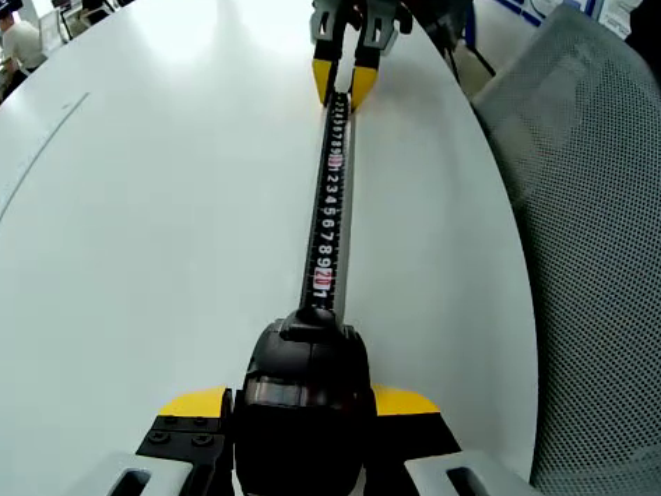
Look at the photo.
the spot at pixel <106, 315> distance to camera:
16.9 cm
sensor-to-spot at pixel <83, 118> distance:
29.3 cm
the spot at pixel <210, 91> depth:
29.2 cm
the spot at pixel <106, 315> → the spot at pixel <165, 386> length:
7.5 cm
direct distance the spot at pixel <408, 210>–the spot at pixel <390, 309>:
7.8 cm
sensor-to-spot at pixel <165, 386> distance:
15.1 cm
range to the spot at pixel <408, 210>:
21.4 cm
